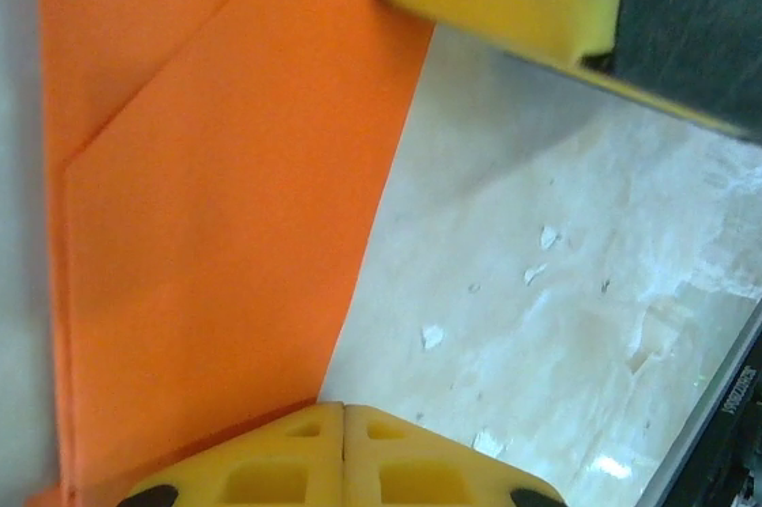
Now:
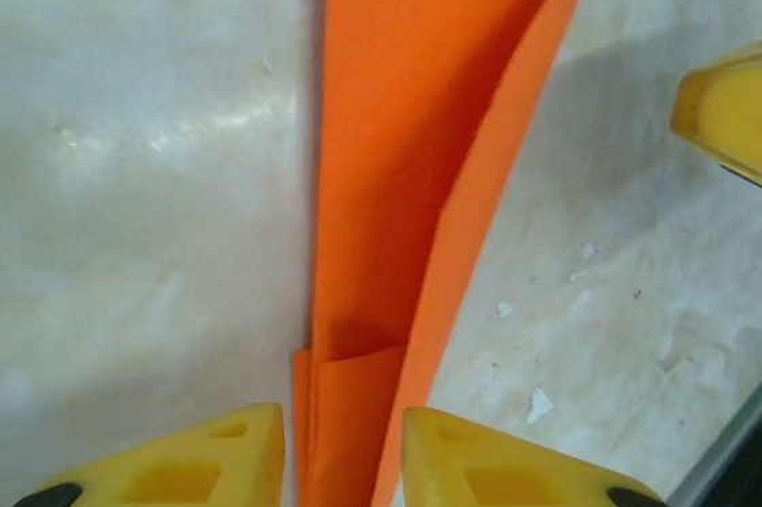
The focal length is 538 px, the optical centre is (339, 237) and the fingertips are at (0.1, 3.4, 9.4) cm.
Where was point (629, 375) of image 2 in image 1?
[593, 387]
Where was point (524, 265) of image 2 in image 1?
[459, 270]
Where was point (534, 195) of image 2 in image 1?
[473, 163]
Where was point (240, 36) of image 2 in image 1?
out of view
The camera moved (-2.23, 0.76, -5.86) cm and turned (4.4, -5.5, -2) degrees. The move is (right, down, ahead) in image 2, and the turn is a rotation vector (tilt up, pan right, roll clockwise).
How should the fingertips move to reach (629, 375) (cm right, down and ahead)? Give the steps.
In image 1: (593, 387)
Lens distortion: small
Without the rotation = (593, 387) rotated by (-4.4, 5.5, 2) degrees = (661, 452)
Shift in y = 452 - 375 = 77 px
Pixels from centre = 452 - 237 = 215 px
Depth = (focal length · move down - pixels from centre · move ahead) / shift = (538 · 0.76 - 215 · (-5.86)) / 77 = (408.88 - (-1259.9)) / 77 = 1668.78 / 77 = 21.7 cm
Right of the camera ≈ 11.9 cm
Down from the camera ≈ 5.7 cm
From the fingertips = (right, down, depth) - fingertips = (11.9, 5.7, 21.7) - (0.1, 3.4, 9.4) = (11.8, 2.3, 12.3) cm
Would the fingertips close on that exact spot? no
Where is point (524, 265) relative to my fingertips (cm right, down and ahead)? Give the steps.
In image 1: (459, 270)
Lens distortion: small
Without the rotation = (459, 270) rotated by (-4.4, 5.5, 2) degrees = (514, 318)
Shift in y = 318 - 265 = 53 px
Pixels from centre = 318 - 237 = 81 px
Depth = (focal length · move down - pixels from centre · move ahead) / shift = (538 · 0.76 - 81 · (-5.86)) / 53 = (408.88 - (-474.66)) / 53 = 883.54 / 53 = 16.7 cm
Right of the camera = (x - centre x) · depth / focal length = (524 - 339) · 16.7 / 538 = 5.7 cm
Down from the camera = (y - centre y) · depth / focal length = (265 - 237) · 16.7 / 538 = 0.9 cm
From the fingertips = (right, down, depth) - fingertips = (5.7, 0.9, 16.7) - (0.1, 3.4, 9.4) = (5.6, -2.5, 7.3) cm
Would the fingertips close on that exact spot? no
